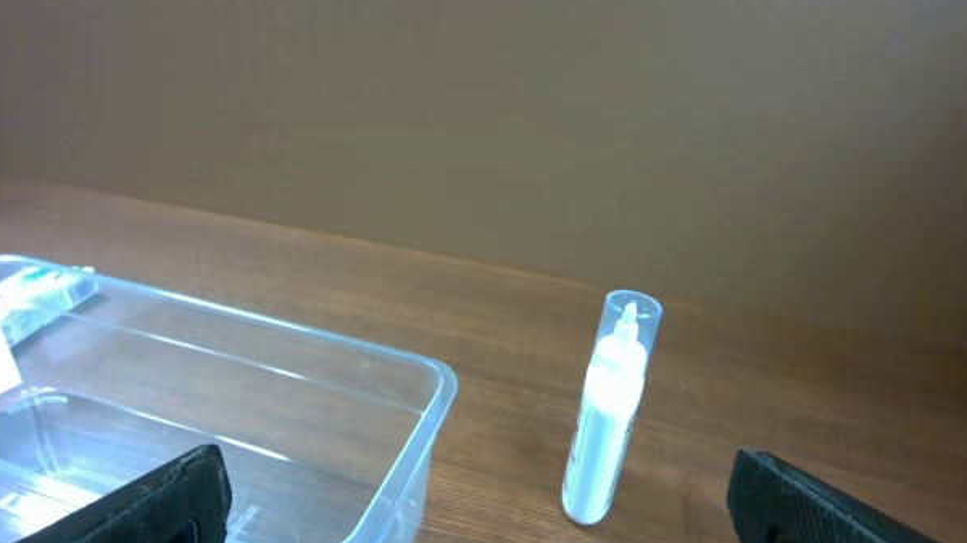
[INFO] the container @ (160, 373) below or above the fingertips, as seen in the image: above
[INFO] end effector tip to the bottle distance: 0.188 m
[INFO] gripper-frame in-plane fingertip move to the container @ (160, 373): 0.251 m left, 0.152 m down
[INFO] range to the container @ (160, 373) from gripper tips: 0.386 m
